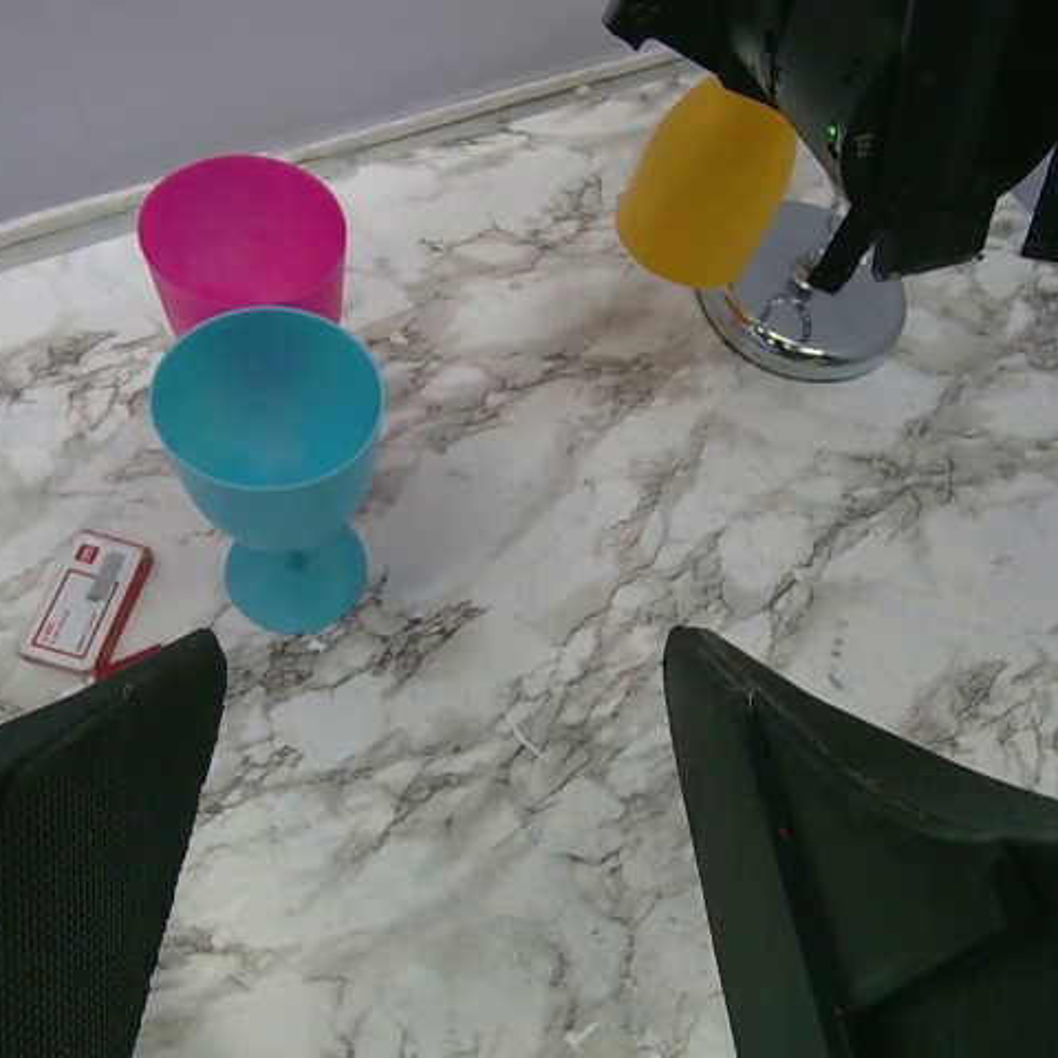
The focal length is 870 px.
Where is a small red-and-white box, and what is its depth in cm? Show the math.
Position in the image: (93, 594)
Endpoints: (58, 666), (118, 541)
Apparent size = √((118 − 58)² + (666 − 541)²) = 139 px
True size ≈ 6.8 cm
Depth = focal length × true size ÷ apparent size = 870 × 6.8 ÷ 139 = 42.6 cm
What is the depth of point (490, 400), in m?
0.53
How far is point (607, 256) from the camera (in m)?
0.59
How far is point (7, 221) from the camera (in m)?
0.55
